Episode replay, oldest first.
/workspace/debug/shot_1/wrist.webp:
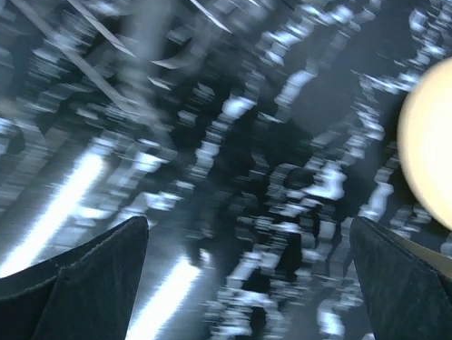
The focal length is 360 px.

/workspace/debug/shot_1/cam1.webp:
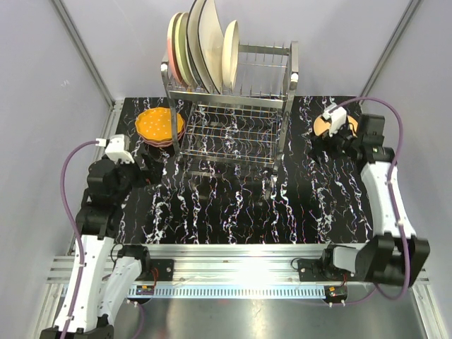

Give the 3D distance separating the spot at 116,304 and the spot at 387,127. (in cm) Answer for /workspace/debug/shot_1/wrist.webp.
Best guess: 34.6 centimeters.

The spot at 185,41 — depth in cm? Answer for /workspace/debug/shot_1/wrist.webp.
It's roughly 39.1 centimeters from the lens.

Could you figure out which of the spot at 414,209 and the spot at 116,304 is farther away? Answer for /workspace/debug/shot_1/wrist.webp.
I think the spot at 414,209.

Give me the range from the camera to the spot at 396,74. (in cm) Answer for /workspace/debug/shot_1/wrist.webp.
38.6 centimeters or so.

